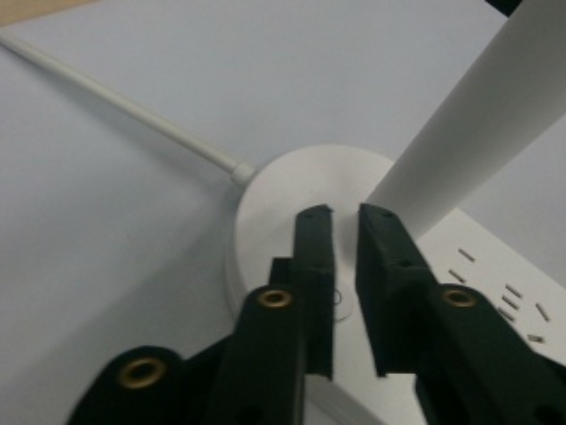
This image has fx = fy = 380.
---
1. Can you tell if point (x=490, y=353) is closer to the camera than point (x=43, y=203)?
Yes
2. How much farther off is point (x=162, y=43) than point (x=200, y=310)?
7.4cm
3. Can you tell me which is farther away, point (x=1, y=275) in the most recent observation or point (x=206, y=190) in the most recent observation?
Point (x=206, y=190) in the most recent observation
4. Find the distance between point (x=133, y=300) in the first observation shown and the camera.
14.5cm
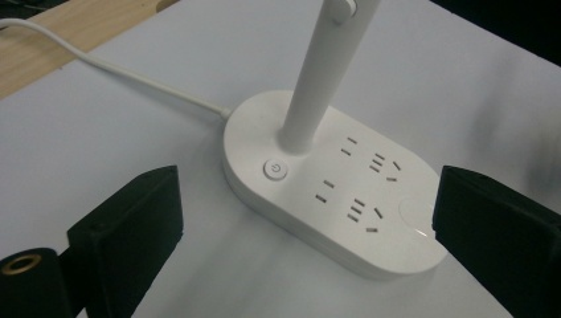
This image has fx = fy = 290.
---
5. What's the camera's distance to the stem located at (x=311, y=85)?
14.9cm
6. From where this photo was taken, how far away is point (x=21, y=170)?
19.9cm
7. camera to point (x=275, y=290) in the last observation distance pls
18.8cm
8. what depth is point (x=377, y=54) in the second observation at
32.6cm
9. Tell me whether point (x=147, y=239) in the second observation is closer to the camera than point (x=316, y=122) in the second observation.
Yes
